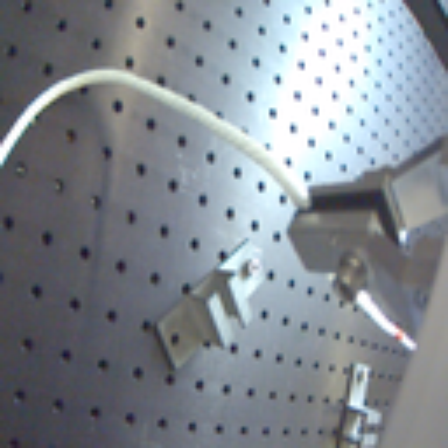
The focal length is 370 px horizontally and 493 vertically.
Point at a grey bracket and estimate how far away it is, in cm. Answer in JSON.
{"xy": [208, 313], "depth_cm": 23.7}
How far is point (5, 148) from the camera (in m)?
0.17
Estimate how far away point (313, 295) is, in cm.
32.9
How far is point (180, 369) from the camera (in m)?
0.25
